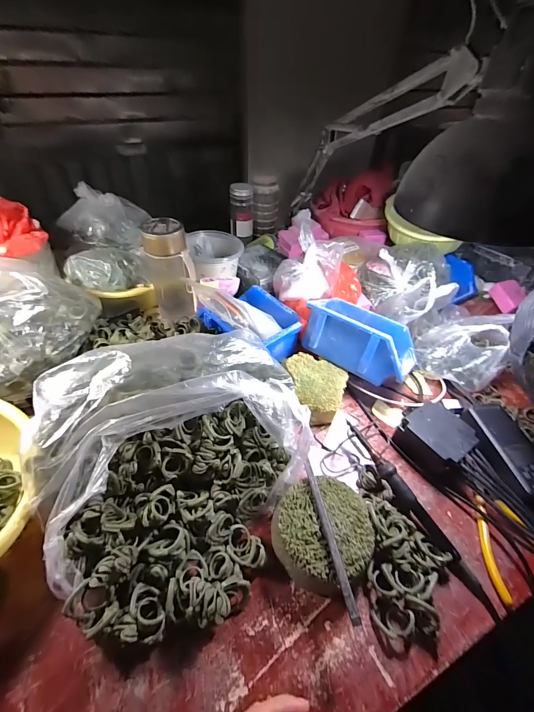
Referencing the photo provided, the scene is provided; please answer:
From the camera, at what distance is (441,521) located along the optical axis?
0.368 metres

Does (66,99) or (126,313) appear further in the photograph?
(66,99)

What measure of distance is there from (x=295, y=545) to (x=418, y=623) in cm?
14.1

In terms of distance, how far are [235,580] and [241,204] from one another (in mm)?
765

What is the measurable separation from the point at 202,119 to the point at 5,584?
1.329 meters

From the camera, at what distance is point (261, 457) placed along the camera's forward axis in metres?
0.389

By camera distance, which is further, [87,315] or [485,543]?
[87,315]

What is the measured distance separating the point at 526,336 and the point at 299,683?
1.308 ft

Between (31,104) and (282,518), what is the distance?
1278 mm

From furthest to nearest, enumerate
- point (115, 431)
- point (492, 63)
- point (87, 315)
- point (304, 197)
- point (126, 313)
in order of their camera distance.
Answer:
1. point (304, 197)
2. point (126, 313)
3. point (87, 315)
4. point (115, 431)
5. point (492, 63)

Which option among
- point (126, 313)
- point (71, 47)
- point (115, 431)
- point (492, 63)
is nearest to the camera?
point (492, 63)

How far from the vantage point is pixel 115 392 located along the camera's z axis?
0.348 metres

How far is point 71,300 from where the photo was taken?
0.457m

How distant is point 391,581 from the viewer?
30.7 centimetres

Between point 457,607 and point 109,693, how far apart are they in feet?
1.107

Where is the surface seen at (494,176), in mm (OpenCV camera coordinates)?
(178, -141, 235)

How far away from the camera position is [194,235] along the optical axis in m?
0.591

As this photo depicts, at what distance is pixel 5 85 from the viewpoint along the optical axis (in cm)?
82.4

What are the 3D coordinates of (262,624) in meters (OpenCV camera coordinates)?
(-0.005, 0.262, 0.294)

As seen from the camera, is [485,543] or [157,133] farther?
[157,133]

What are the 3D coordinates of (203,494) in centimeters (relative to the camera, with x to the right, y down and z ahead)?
(-7.4, 16.1, 34.9)

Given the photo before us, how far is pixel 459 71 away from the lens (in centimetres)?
28.5

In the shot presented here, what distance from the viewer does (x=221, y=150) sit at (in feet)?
3.836
